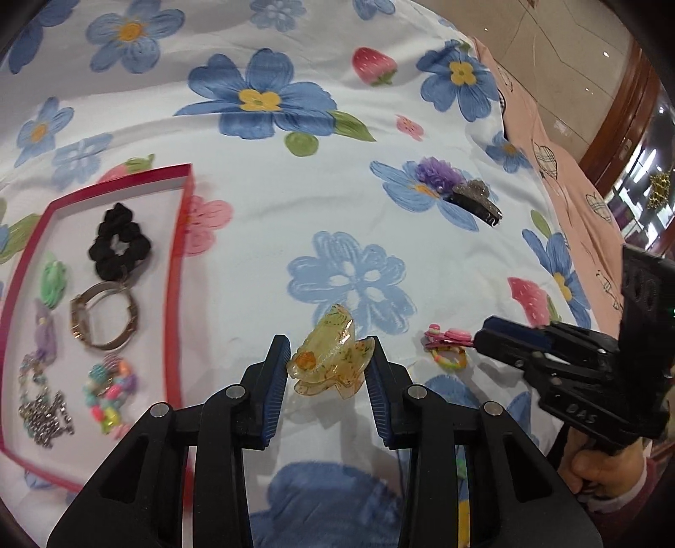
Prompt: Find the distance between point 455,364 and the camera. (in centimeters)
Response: 18.0 cm.

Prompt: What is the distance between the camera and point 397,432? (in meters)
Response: 0.065 m.

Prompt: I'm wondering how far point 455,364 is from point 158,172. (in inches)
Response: 13.1 in.

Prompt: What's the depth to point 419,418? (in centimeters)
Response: 6.9 cm.

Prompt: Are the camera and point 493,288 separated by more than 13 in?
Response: No.

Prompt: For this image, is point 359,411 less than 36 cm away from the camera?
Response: Yes.

